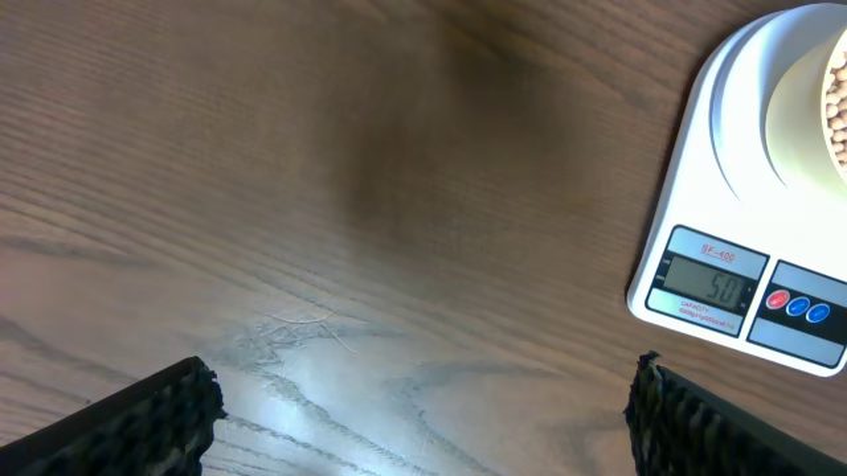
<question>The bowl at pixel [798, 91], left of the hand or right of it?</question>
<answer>right</answer>
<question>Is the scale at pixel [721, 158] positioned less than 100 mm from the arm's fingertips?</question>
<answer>no</answer>
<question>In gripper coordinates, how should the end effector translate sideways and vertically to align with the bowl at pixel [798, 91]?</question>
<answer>right 198 mm, up 43 mm</answer>
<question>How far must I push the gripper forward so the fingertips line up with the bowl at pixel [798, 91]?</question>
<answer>168 mm</answer>
